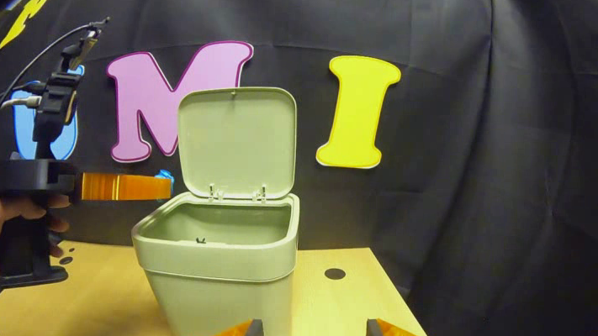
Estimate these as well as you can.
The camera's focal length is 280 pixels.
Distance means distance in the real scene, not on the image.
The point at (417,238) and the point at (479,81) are 0.542 m apart.
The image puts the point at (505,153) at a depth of 0.517 m.
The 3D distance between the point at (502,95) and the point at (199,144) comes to 0.688 m.
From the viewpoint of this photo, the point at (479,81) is 0.546 m away.
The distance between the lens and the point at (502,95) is 0.509 m.
